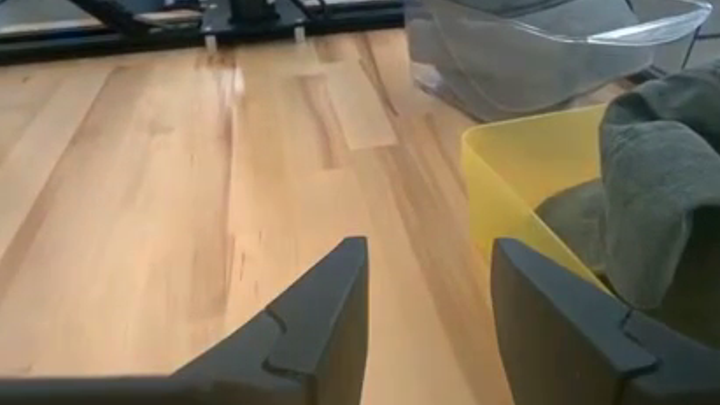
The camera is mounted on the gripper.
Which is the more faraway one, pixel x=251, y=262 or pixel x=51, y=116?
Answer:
pixel x=51, y=116
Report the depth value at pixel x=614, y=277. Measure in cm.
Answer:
~21.6cm
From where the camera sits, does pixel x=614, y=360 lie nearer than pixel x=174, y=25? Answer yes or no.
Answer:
yes
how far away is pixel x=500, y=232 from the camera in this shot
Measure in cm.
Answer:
~30.3cm
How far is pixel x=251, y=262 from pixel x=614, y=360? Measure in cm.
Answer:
~30.0cm
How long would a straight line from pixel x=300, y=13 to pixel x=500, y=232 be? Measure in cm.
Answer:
~50.2cm
